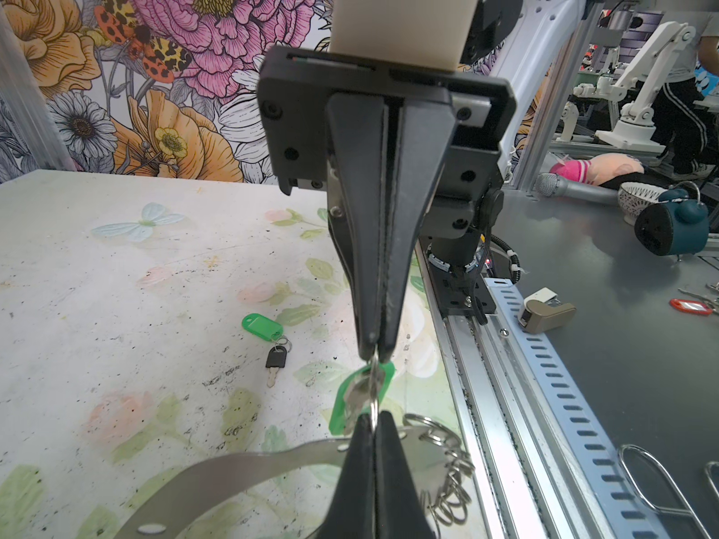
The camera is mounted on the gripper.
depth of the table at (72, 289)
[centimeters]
37.5 cm

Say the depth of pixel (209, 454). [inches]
9.5 in

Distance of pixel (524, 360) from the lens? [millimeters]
317 mm

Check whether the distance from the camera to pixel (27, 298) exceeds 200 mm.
yep

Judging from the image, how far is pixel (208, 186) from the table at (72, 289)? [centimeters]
29.0 cm

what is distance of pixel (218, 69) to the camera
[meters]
0.586 m

